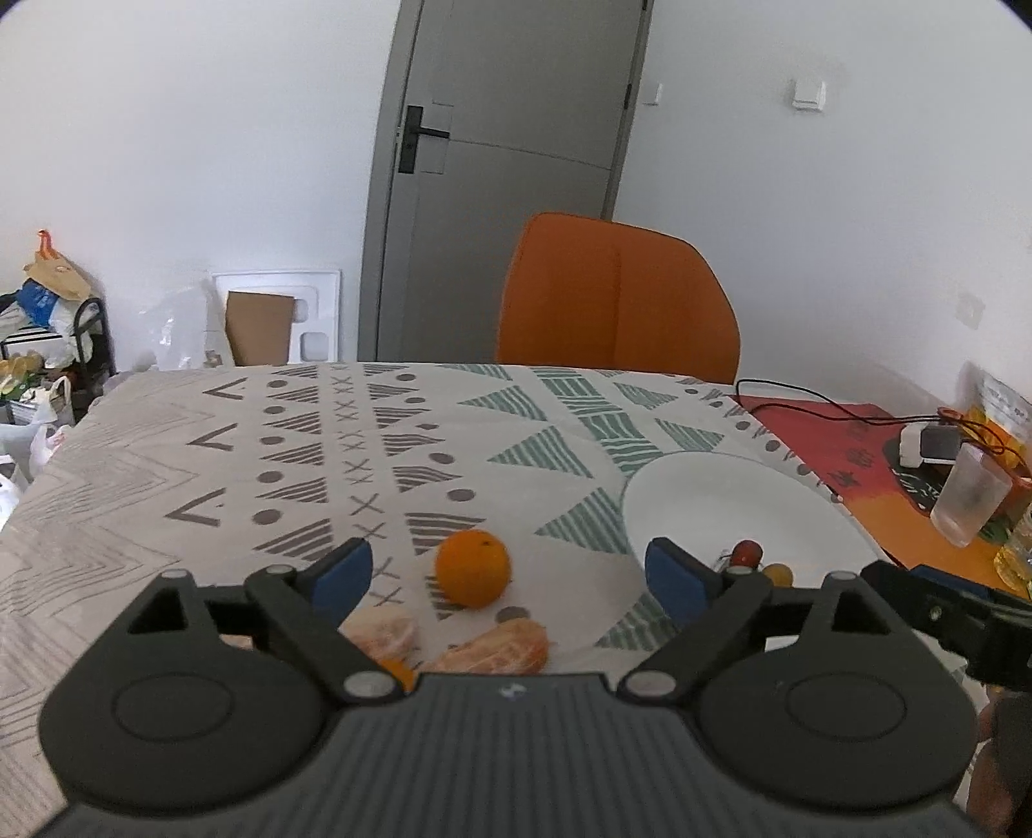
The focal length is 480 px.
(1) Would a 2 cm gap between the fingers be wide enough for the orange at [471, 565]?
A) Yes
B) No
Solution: B
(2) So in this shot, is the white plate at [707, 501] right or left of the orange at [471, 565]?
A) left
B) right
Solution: B
